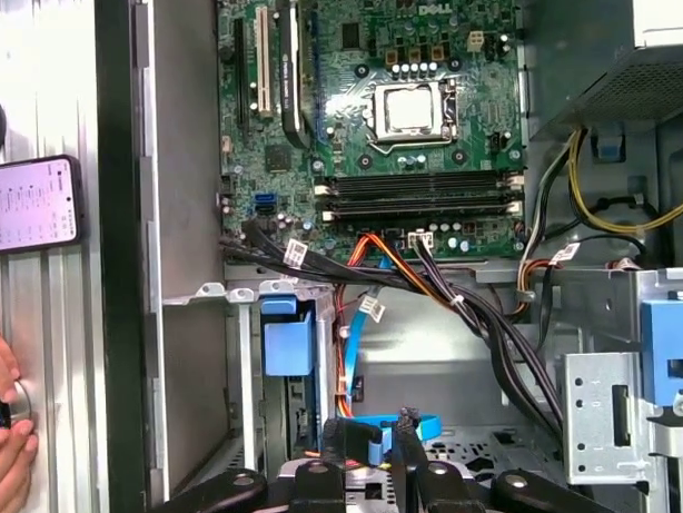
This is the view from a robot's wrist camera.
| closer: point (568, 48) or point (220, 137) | Point (568, 48) |
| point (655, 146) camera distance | 34.8cm |
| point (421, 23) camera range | 35.7cm |
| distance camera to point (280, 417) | 22.1cm |
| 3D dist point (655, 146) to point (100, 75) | 39.0cm |
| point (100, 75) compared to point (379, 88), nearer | Point (100, 75) |
